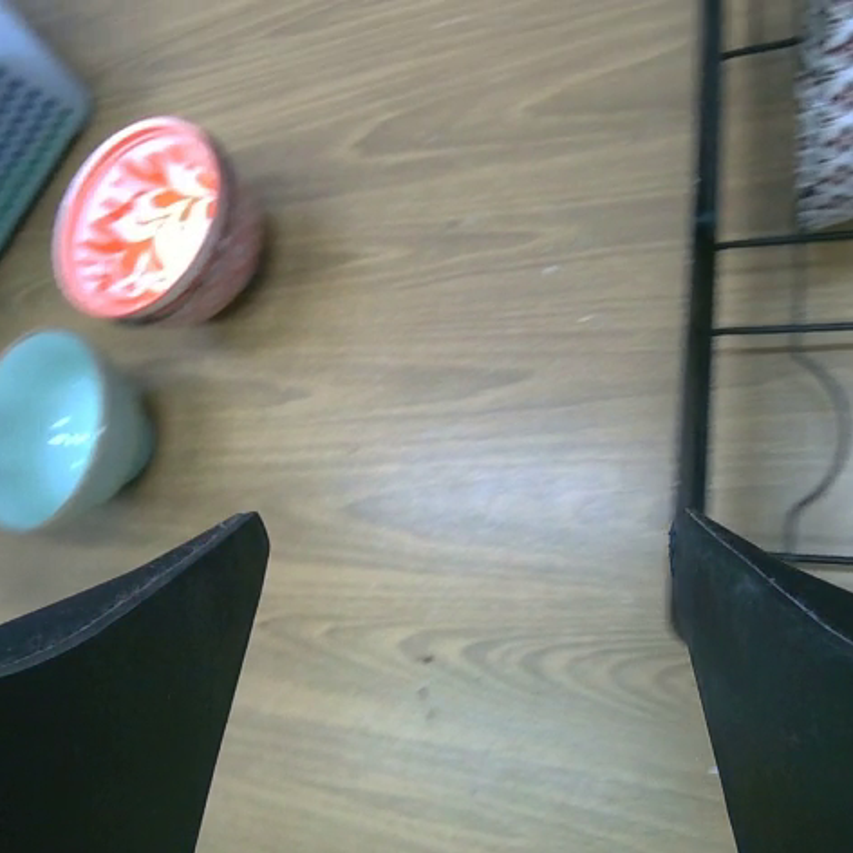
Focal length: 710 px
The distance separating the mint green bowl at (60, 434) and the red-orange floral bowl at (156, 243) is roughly 136 millimeters.
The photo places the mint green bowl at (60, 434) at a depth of 445 millimeters.
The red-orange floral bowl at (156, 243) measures 119 millimeters across.
